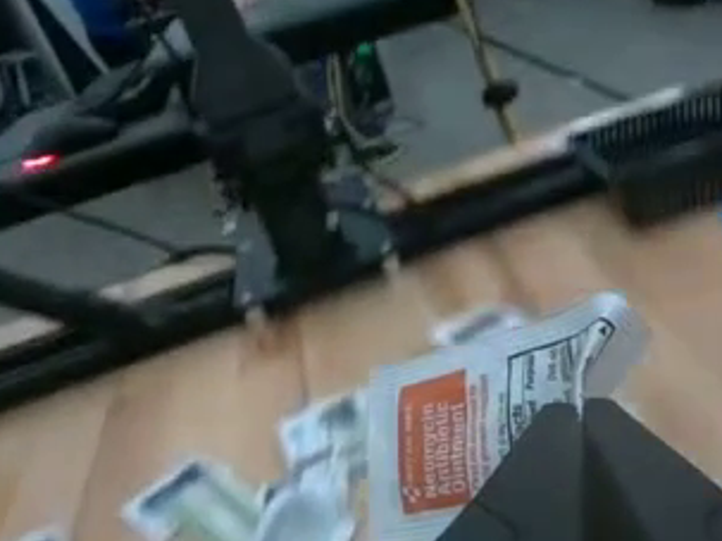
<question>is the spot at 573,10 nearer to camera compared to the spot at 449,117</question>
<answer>nope</answer>
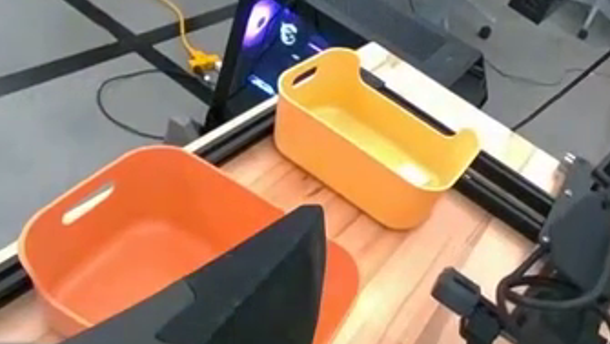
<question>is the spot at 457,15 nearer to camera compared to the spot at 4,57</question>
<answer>nope</answer>
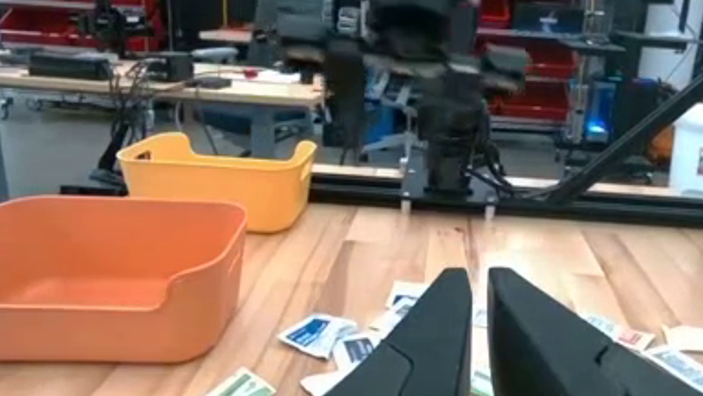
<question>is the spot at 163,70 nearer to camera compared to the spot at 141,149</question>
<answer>nope</answer>
